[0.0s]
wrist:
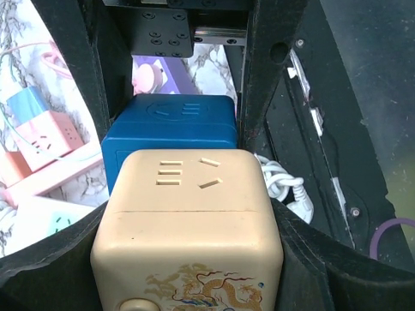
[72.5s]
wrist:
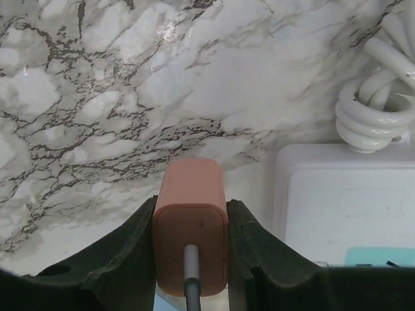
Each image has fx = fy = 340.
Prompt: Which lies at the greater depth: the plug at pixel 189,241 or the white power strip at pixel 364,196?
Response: The white power strip.

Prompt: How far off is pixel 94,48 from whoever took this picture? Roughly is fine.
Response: 6 in.

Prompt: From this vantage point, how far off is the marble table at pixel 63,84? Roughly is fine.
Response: 6 in.

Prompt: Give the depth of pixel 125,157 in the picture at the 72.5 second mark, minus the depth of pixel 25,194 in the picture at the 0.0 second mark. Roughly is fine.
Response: -10 in.

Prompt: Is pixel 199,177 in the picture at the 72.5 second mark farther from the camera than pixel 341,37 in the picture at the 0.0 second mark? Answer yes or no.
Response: No.

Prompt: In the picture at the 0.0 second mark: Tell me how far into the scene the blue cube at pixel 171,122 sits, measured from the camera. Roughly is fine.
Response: 6 in.

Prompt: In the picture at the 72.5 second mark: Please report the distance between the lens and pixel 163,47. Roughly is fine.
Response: 6 in.

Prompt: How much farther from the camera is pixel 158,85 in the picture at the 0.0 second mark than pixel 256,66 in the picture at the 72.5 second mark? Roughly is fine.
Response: 11 in.

